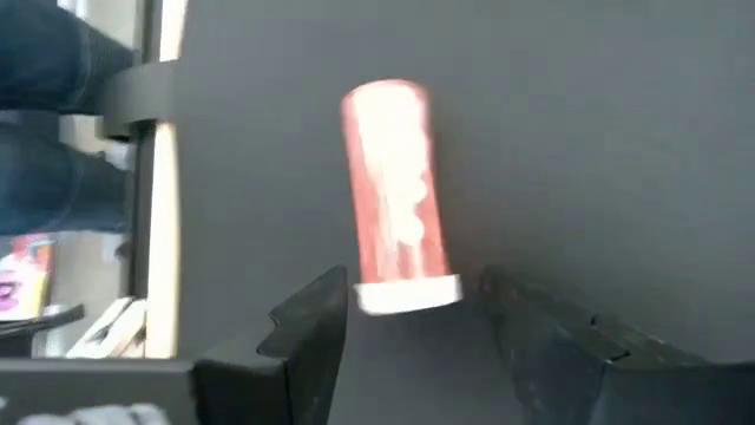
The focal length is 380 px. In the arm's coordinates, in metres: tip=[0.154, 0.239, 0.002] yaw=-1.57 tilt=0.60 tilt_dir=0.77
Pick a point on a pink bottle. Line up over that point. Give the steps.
Pink bottle: pixel (393, 188)
Spot straight below the gripper: (416, 279)
Gap right in the image ≈ -0.005 m
Gap up in the image ≈ 0.026 m
Image right, in the arm's axes = (cos(yaw), sin(yaw)) = (cos(-1.57), sin(-1.57)) = (0.001, -1.000)
Image up, in the arm's axes = (-sin(yaw), cos(yaw)) = (1.000, 0.001)
Move = gap right · image right + gap up · image up = -0.005 · (0.001, -1.000) + 0.026 · (1.000, 0.001) = (0.026, 0.005) m
Goal = tip + move = (0.154, 0.239) + (0.026, 0.005) = (0.180, 0.244) m
Distance to move = √(0.026² + 0.005²) = 0.026 m
Already lined up (within 0.02 m)? 0.026 ≥ 0.02, so no
